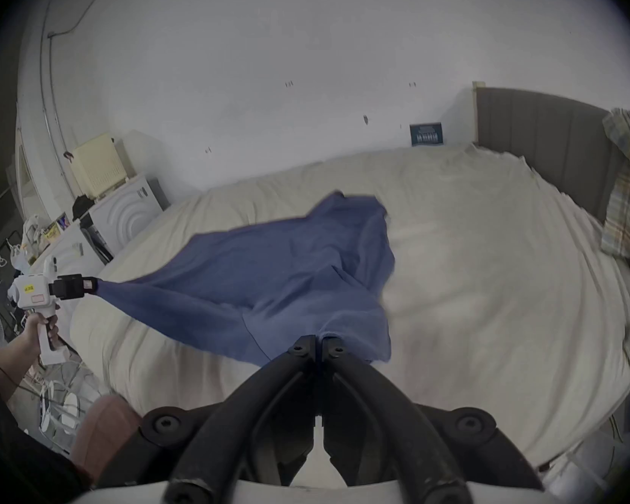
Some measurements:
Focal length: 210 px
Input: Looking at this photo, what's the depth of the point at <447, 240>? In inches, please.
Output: Approximately 14.6 in
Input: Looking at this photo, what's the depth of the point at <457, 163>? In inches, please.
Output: Approximately 24.1 in
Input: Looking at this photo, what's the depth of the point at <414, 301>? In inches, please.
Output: Approximately 12.1 in
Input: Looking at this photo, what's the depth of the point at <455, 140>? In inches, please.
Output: Approximately 34.8 in
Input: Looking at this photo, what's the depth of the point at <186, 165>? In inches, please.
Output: Approximately 49.9 in
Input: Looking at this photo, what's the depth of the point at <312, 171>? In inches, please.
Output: Approximately 37.3 in
